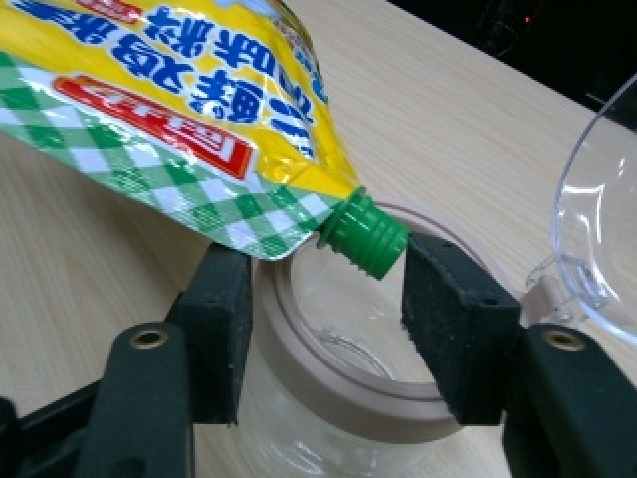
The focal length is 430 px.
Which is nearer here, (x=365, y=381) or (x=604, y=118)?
(x=365, y=381)

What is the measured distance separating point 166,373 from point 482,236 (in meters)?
0.279

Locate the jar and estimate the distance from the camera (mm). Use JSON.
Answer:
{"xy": [339, 383], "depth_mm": 103}

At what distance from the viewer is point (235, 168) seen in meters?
0.111

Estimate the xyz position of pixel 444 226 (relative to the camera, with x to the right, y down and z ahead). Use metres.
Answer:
(0.041, -0.004, 0.143)

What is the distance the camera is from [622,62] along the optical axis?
1541 millimetres

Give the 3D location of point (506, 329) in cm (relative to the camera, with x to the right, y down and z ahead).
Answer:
(3.1, 1.5, 7.2)

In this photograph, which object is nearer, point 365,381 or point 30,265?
point 365,381

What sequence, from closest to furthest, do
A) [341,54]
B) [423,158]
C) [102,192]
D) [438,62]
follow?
[102,192] < [423,158] < [341,54] < [438,62]

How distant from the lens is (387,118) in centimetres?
38.8

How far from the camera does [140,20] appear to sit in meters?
0.128

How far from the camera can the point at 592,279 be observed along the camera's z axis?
12.5cm

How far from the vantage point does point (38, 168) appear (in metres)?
0.259

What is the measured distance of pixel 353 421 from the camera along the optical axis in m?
0.105

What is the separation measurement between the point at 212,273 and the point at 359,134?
0.983 ft

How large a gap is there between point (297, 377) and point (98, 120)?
0.079 m

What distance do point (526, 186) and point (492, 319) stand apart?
32.3 cm

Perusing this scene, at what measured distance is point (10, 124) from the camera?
9.4 cm
